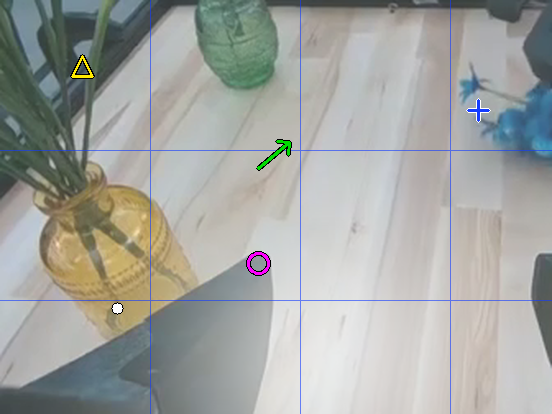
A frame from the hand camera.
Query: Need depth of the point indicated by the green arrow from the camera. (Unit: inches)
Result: 18.1 in
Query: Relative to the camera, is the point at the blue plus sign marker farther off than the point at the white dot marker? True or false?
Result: true
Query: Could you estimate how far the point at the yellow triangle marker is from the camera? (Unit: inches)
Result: 22.6 in
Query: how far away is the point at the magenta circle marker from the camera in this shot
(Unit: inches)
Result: 4.1 in
